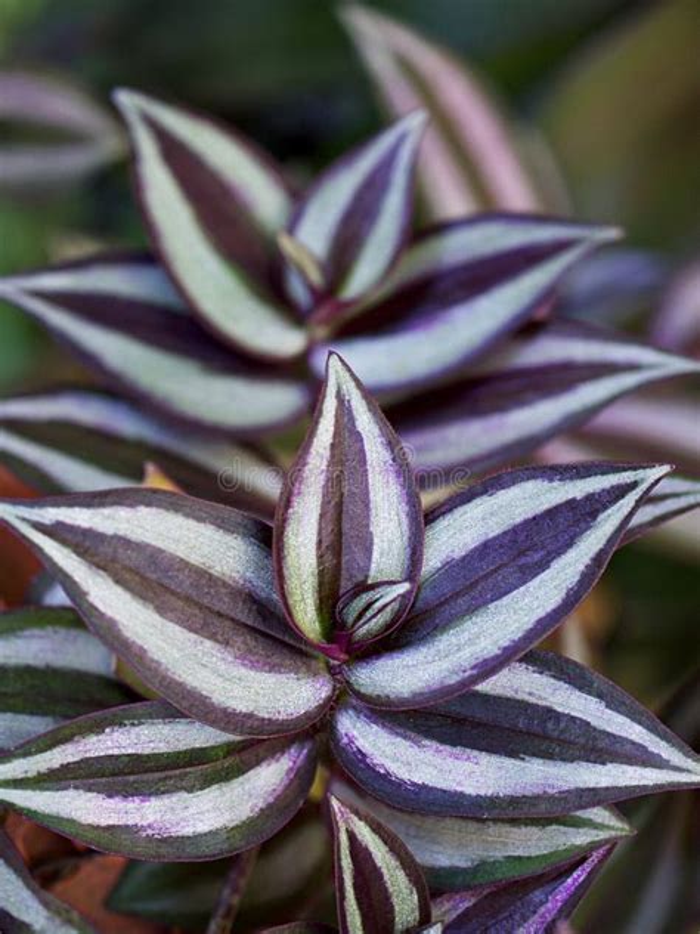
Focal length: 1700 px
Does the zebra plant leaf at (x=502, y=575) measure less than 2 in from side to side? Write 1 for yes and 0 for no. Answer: 1
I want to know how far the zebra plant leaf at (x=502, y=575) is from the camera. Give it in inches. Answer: Roughly 7.6 in
